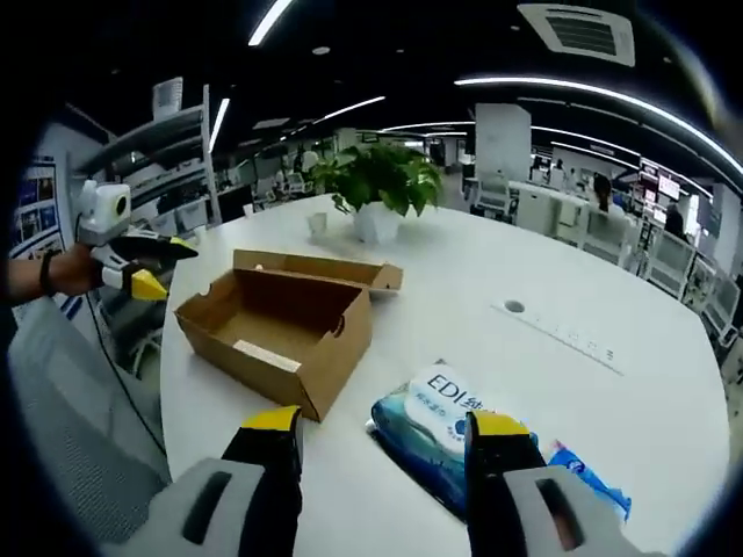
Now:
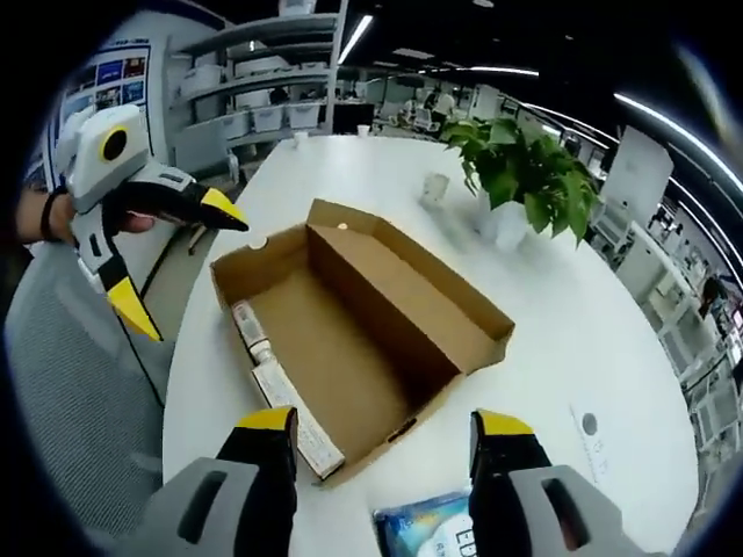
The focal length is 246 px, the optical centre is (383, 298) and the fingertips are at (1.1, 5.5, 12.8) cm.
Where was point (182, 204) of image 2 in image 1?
[158, 247]
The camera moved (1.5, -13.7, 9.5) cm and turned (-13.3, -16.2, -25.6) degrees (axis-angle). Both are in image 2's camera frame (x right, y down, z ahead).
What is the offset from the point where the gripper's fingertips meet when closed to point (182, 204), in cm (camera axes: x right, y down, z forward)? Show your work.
In image 1: (158, 247)
Lens distortion: too large to triangulate
Depth by eye ≈ 13.9 cm
Right of the camera ≈ -16.4 cm
Down from the camera ≈ -7.7 cm
From the fingertips = (right, down, depth) - fingertips = (-16.4, -7.7, 13.9) - (1.1, 5.5, 12.8) = (-17.5, -13.2, 1.1) cm
Is that point where the fingertips would close? no
